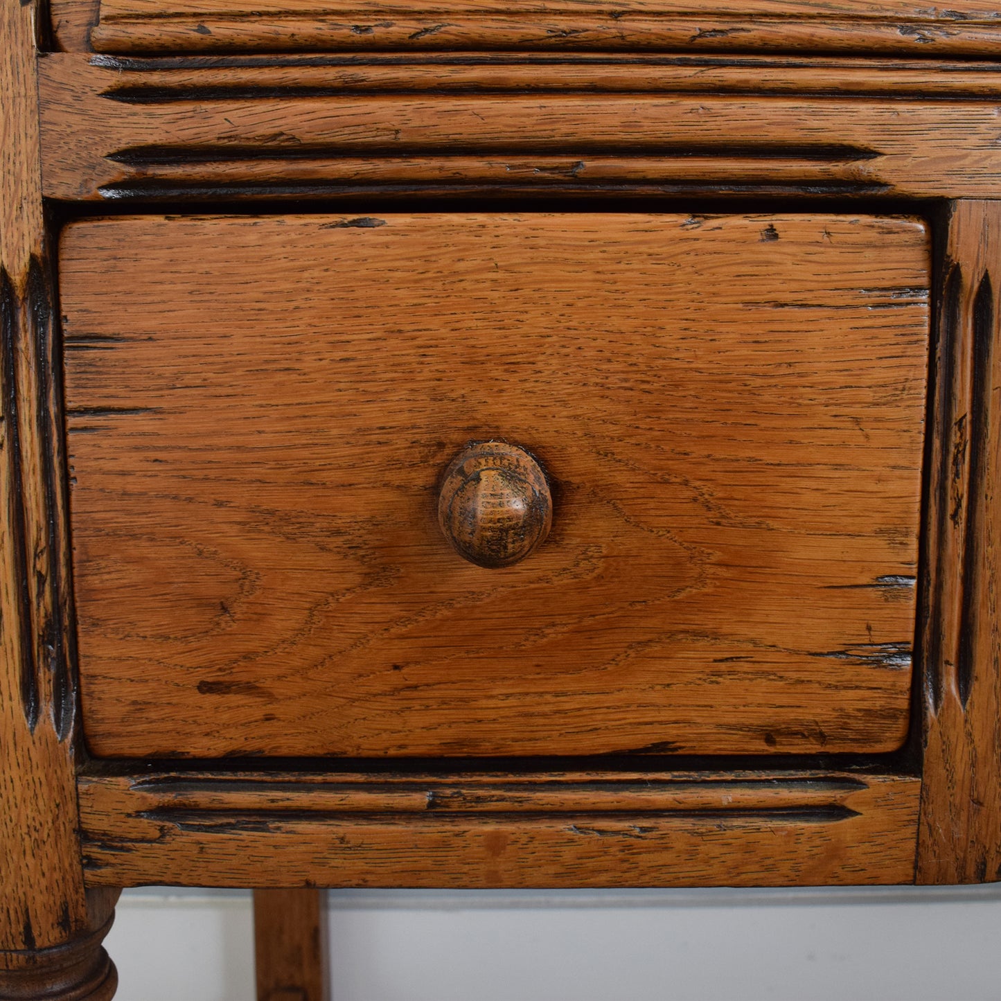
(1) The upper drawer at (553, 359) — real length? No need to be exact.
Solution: ~28 cm
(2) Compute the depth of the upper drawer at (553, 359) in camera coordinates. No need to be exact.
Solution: ~42 cm
